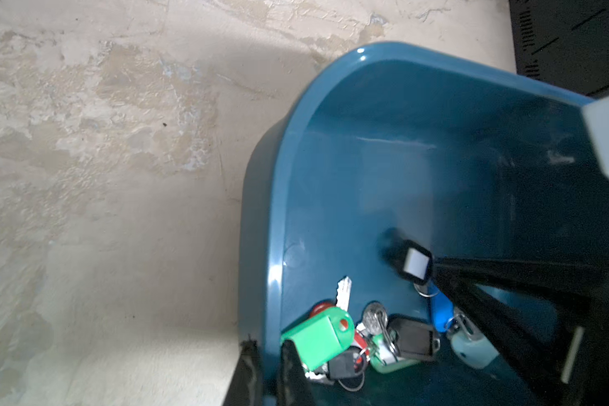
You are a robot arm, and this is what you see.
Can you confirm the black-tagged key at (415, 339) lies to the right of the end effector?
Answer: yep
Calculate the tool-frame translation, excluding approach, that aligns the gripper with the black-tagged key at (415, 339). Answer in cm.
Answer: 9.3 cm right, then 7.1 cm down
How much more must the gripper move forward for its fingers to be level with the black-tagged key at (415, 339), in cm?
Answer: 6.0 cm
